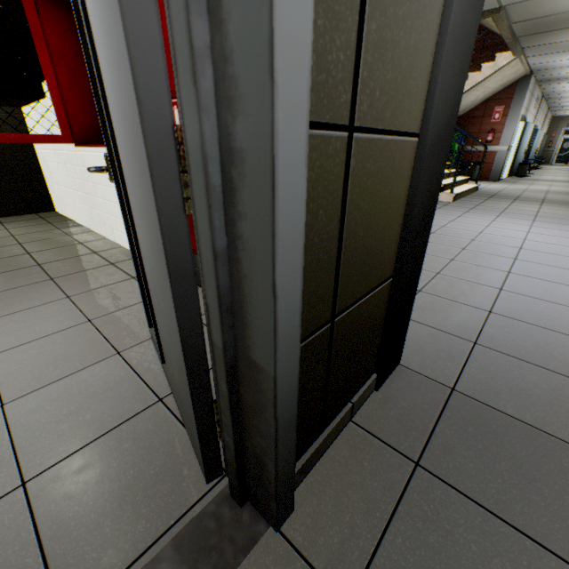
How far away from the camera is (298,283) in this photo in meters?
0.56

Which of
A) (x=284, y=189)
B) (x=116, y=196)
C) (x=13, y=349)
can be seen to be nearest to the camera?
(x=284, y=189)

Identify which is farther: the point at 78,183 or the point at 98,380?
the point at 78,183

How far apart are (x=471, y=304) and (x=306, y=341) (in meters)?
1.96

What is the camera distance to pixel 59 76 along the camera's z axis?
228cm

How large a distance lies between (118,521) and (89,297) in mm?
1791

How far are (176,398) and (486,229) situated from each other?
474 cm

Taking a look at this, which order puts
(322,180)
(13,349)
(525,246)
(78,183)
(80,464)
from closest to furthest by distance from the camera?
(322,180)
(80,464)
(13,349)
(525,246)
(78,183)

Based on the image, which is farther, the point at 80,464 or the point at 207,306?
the point at 80,464

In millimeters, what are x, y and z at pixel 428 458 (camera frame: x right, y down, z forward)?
(555, 668, 1093)

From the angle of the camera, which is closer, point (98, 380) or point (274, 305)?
point (274, 305)

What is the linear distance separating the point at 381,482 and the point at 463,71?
57.5 inches

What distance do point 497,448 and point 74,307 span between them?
8.61ft

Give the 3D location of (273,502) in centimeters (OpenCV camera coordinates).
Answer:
(-3, 63, 82)

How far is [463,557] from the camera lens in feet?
2.71

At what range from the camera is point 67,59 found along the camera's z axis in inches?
89.8

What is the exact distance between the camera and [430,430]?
120cm

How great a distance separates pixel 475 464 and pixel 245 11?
57.8 inches

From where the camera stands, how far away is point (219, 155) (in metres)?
0.50

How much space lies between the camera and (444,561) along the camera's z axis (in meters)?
0.82

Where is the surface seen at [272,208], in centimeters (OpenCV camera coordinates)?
(-2, -12, 45)

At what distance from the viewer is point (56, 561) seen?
0.81 meters

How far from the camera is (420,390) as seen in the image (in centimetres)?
140
